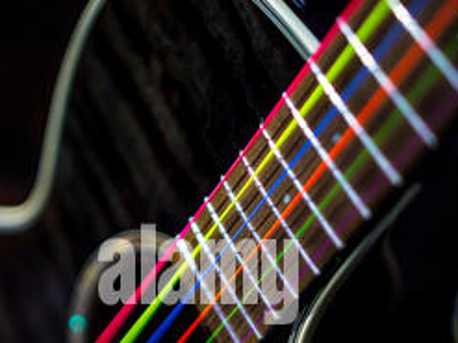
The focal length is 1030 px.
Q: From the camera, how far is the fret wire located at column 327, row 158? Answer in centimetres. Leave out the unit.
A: 37.0
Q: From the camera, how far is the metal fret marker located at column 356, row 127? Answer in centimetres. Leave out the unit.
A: 35.8
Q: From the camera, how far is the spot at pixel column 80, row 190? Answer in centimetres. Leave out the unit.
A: 52.0
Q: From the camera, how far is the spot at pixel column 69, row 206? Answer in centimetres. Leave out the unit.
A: 52.9
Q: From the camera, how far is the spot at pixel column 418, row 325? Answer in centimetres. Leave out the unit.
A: 49.3
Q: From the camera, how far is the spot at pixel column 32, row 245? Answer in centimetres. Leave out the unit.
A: 55.8
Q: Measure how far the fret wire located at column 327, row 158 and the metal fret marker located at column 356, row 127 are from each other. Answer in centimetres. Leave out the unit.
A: 1.8
